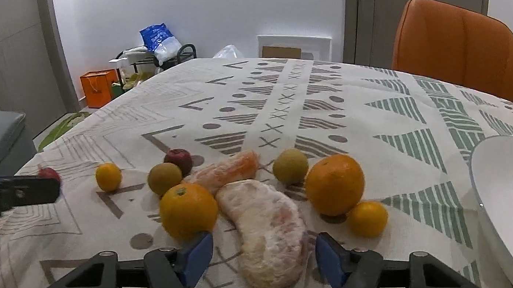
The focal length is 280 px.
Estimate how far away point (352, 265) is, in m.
0.09
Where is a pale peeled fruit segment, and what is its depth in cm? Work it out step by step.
Pixel: (269, 221)
Endpoints: (242, 240), (303, 219)
Apparent size = √((303 - 242)² + (240 - 219)²) = 65 px
Physical size ≈ 3.8 cm
Depth = focal length × physical size / apparent size = 280 × 3.8 / 65 = 16.4 cm
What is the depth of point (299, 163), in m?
0.20
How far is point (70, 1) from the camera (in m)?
1.69
